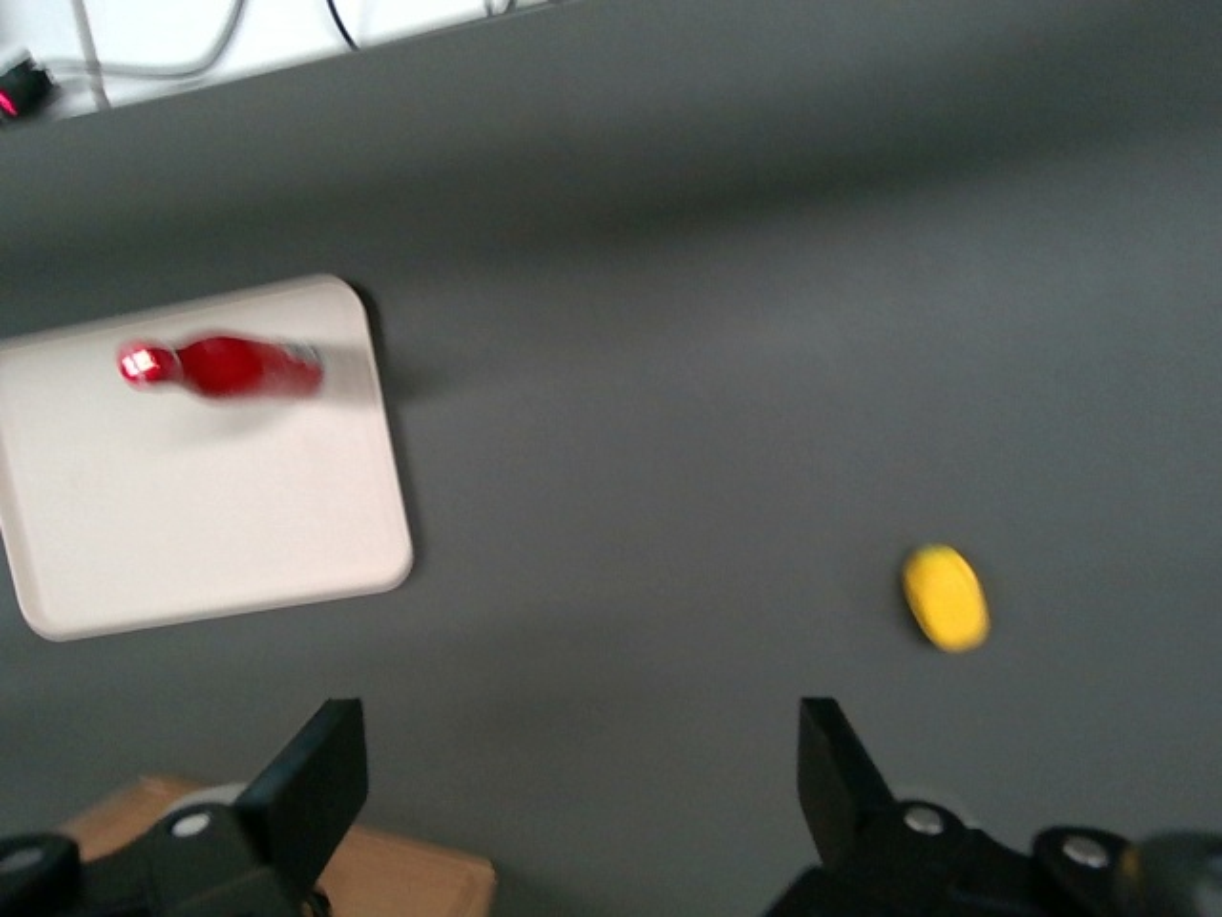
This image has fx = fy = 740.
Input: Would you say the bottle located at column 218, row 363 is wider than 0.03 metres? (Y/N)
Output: Y
